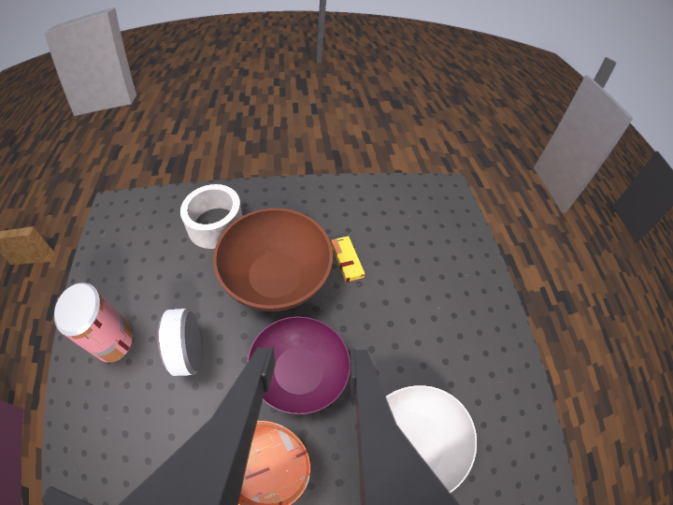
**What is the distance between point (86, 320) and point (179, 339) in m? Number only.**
0.12

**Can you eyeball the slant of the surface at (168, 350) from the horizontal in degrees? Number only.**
33

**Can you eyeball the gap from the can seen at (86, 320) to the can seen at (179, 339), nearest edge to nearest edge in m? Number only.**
0.07

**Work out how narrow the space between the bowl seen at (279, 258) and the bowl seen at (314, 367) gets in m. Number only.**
0.01

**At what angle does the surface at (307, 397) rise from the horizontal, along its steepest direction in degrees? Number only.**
31

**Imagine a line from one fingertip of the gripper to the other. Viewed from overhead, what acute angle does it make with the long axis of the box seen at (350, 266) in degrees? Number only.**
71

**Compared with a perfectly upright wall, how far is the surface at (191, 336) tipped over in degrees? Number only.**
0

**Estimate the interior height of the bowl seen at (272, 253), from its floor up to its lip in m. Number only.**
0.06

